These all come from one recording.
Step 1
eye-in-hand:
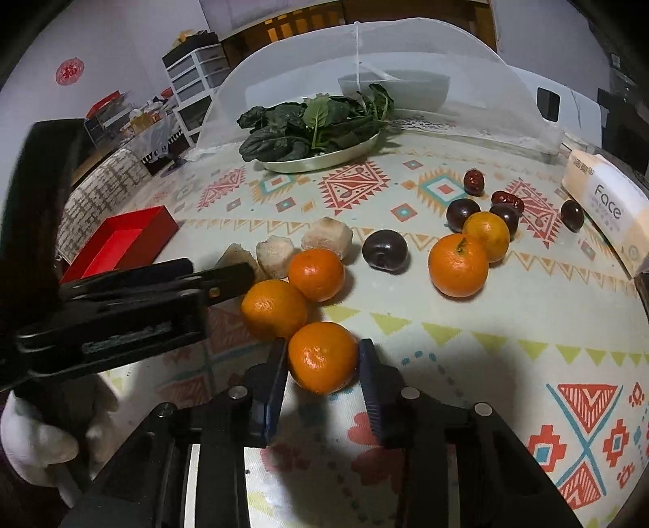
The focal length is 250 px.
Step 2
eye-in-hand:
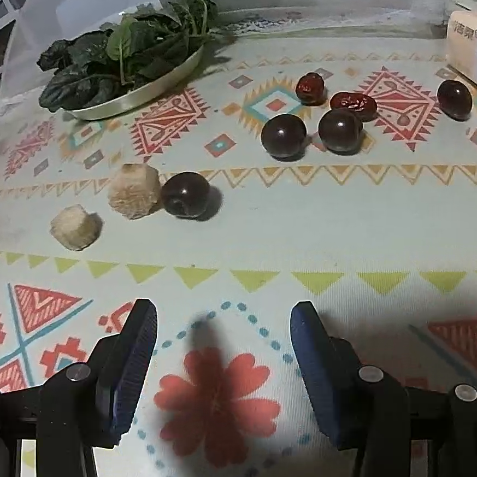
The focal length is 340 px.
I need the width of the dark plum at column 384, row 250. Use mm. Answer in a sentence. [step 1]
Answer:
The dark plum at column 384, row 250 is approximately 28 millimeters in width.
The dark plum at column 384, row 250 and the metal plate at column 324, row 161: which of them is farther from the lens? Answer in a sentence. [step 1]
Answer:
Of the dark plum at column 384, row 250 and the metal plate at column 324, row 161, the camera is farther from the metal plate.
